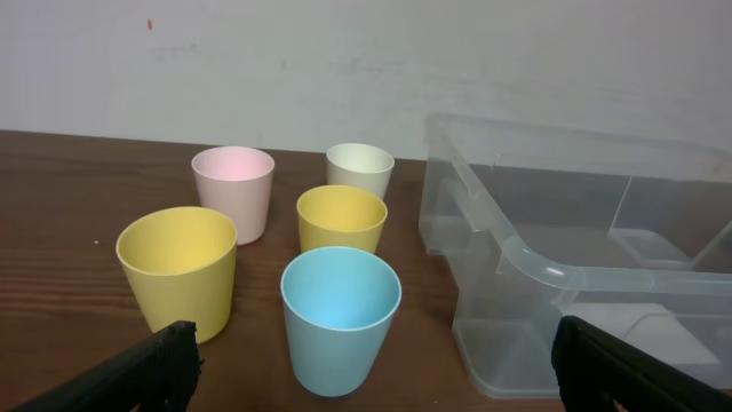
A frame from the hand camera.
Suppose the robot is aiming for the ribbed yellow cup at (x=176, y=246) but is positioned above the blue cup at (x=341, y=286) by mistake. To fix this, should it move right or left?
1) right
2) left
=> 2)
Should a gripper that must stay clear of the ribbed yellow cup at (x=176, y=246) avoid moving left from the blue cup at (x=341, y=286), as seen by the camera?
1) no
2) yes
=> 2)
